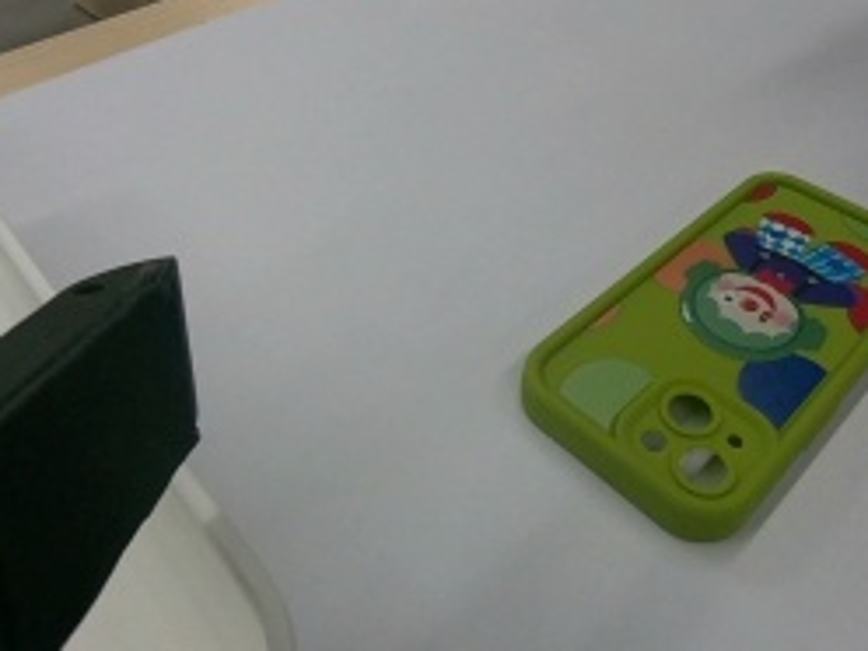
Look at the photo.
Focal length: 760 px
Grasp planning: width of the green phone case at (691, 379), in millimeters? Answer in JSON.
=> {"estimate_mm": 75}
